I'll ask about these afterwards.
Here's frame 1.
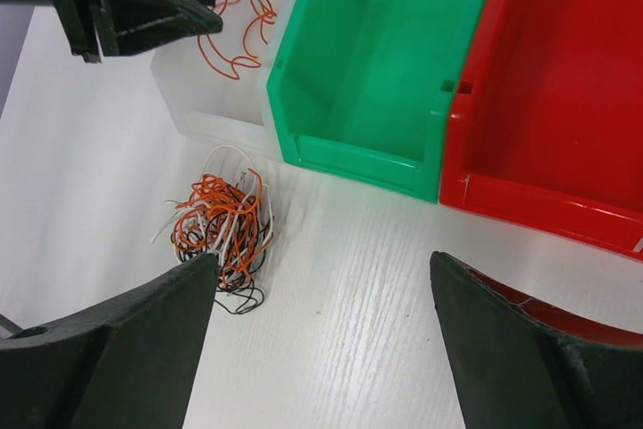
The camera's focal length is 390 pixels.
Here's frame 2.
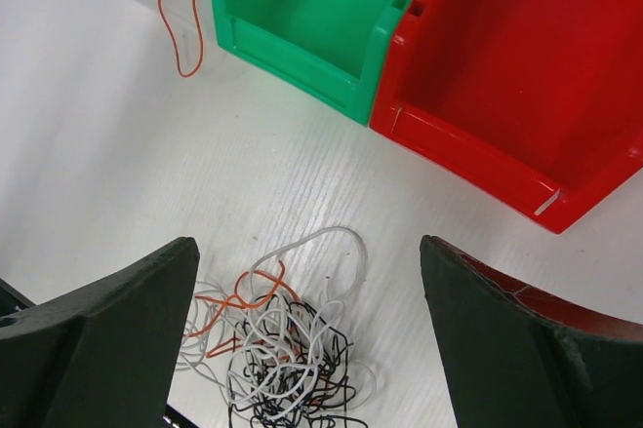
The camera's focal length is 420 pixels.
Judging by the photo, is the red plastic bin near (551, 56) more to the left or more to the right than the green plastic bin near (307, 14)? Right.
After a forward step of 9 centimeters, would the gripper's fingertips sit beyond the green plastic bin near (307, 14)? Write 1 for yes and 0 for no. 0
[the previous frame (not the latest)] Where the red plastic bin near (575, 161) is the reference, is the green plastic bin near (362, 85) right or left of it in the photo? Left.
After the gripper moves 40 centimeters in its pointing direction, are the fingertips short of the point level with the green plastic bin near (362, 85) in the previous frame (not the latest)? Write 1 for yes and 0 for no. 0
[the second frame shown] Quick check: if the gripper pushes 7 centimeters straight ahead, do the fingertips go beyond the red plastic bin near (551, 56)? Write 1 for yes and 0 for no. 0
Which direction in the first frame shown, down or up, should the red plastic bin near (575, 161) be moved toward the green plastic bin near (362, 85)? Up.
